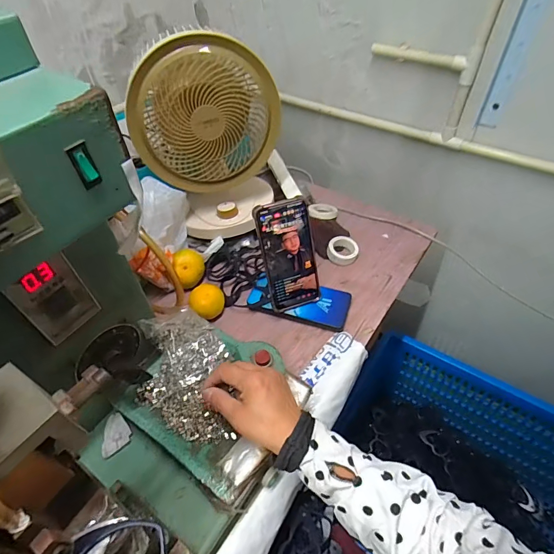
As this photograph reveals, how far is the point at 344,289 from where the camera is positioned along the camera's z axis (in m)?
0.619

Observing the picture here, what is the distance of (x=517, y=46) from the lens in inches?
23.54

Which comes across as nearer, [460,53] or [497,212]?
[460,53]

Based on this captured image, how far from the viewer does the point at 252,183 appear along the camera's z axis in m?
0.750

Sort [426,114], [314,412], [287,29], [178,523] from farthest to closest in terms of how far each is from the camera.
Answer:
[287,29], [426,114], [314,412], [178,523]

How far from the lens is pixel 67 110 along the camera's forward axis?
21.6cm

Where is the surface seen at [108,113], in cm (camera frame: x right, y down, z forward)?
(-11.1, -10.8, 23.9)

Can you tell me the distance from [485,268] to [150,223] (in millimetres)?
856

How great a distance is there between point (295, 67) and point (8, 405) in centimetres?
90.1

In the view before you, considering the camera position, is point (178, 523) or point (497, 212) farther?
point (497, 212)

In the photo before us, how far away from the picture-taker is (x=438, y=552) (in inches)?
12.14

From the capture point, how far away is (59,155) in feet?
0.735

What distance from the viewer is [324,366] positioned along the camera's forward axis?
521mm

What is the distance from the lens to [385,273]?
636 mm

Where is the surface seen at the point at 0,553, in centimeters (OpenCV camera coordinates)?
(-14.8, 14.9, 19.5)

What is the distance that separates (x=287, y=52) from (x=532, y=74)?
1.781ft

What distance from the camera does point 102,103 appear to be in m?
0.232

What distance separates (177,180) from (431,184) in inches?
23.75

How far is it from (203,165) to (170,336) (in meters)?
0.290

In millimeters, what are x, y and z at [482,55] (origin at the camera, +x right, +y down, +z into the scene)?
(352, -381, 623)

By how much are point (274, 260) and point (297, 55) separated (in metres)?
0.591

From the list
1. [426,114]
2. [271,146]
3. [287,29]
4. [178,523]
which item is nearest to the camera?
[178,523]

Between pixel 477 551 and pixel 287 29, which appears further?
pixel 287 29
